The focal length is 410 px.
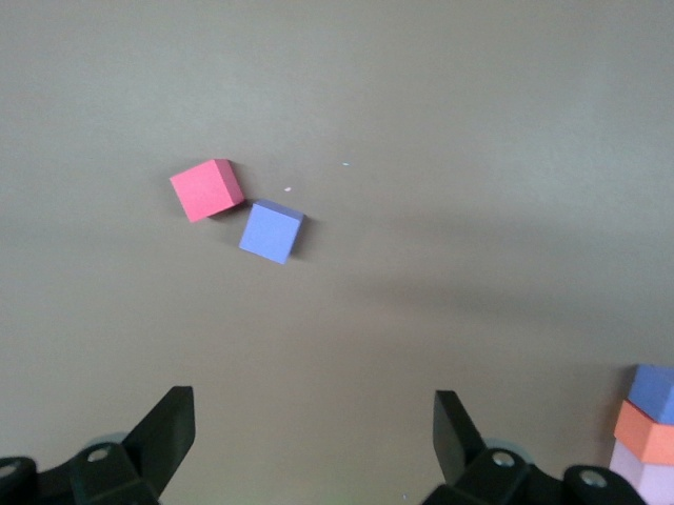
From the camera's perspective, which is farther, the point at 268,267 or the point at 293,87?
the point at 268,267

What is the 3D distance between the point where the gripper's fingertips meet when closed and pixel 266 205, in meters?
0.373

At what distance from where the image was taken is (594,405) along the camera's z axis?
61.7 centimetres

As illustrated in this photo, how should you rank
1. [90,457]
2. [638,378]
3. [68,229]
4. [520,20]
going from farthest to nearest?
1. [638,378]
2. [68,229]
3. [520,20]
4. [90,457]

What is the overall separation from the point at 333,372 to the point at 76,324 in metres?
0.384

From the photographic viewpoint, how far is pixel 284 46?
1.670 feet

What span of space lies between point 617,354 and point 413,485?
0.372 meters

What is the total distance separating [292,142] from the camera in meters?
0.535

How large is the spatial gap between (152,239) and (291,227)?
0.213 m

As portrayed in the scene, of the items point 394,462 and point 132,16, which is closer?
point 132,16

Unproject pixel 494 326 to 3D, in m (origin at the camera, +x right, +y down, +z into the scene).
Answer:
(0.223, 0.101, 0.589)

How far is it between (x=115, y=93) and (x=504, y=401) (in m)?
0.697

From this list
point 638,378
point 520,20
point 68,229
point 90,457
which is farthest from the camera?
point 638,378

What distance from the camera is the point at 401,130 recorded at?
1.740ft

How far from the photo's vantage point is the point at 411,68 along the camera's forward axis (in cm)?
51.4

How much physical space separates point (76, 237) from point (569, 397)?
0.756 m

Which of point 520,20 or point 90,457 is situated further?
point 520,20

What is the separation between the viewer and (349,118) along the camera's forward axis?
0.528 m

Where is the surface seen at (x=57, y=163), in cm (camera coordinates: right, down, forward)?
(-37.9, -12.5, 54.2)

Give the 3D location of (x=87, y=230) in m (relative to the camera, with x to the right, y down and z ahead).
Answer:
(-0.351, -0.036, 0.563)

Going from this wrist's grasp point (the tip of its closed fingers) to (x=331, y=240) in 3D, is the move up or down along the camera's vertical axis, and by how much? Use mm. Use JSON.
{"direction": "up", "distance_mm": 85}

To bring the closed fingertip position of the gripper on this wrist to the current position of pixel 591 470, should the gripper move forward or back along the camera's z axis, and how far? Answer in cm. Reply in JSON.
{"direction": "back", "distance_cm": 6.7}

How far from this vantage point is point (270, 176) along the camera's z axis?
544 mm

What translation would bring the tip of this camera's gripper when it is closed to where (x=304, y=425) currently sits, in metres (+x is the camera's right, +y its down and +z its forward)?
(-0.044, 0.198, 0.464)

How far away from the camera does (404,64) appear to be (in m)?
0.512

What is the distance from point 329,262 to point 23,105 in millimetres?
448

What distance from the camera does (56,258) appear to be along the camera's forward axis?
1.877ft
